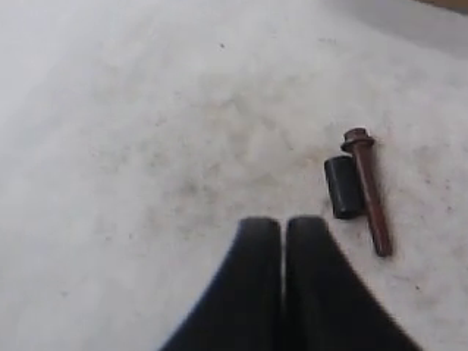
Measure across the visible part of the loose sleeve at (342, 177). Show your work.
True size ≈ 3.7 cm
Opposite edges: (337, 155), (351, 218)
Size in pixels = √((351 - 337)² + (218 - 155)²) = 65 px
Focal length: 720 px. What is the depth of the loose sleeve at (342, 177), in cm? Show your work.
Depth = focal length · true size / size in pixels = 720 · 3.7 / 65 = 41.0 cm
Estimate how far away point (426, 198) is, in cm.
40.7
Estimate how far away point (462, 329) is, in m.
0.37
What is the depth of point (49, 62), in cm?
57.6
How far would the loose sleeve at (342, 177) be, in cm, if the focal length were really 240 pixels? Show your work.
Depth = focal length · true size / size in pixels = 240 · 3.7 / 65 = 13.7 cm
